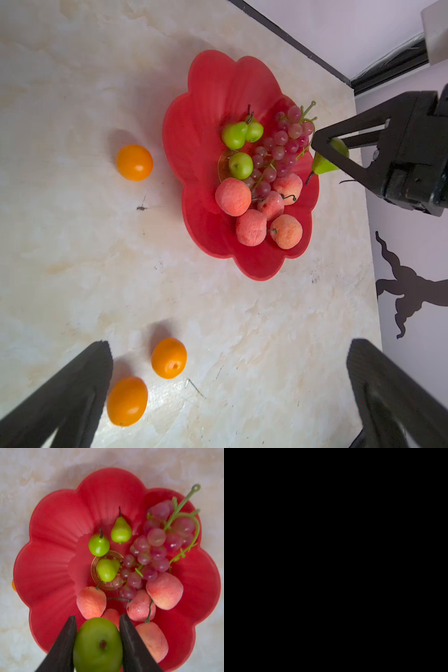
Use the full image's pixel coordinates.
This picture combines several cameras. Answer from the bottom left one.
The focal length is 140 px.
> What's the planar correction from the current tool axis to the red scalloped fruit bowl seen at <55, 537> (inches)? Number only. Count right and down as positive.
[-2.4, -0.2]
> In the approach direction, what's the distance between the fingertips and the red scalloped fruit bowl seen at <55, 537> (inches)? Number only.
4.9
